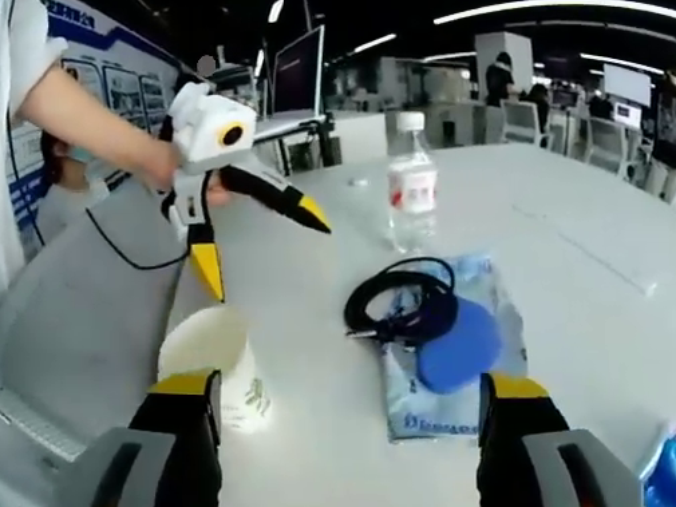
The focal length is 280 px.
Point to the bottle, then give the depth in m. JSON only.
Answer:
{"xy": [410, 198], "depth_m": 0.315}

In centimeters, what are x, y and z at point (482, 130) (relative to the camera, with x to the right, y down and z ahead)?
(201.4, -172.5, 332.6)

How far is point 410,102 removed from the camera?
14.304ft

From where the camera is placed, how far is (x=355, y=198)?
54.8 centimetres

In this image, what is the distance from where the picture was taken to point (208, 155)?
231 mm

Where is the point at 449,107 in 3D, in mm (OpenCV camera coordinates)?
(1782, -2359, 3890)

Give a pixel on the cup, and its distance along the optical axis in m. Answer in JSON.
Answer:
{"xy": [217, 359], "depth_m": 0.158}

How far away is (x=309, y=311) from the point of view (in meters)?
0.296

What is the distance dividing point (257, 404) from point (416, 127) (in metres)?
0.306

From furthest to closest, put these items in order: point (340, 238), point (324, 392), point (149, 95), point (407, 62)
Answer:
point (407, 62), point (149, 95), point (340, 238), point (324, 392)

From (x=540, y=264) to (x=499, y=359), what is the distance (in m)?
0.183

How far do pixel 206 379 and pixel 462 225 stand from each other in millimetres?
409

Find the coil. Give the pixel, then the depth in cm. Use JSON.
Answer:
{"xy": [400, 298], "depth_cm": 28.6}

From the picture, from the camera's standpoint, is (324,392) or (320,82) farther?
(320,82)

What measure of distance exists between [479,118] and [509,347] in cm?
409.4

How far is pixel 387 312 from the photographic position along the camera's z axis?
27.7cm

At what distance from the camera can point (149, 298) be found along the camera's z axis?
34.7 cm

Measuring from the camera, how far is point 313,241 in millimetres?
423

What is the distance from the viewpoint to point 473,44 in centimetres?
348.2

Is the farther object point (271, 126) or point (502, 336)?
point (271, 126)
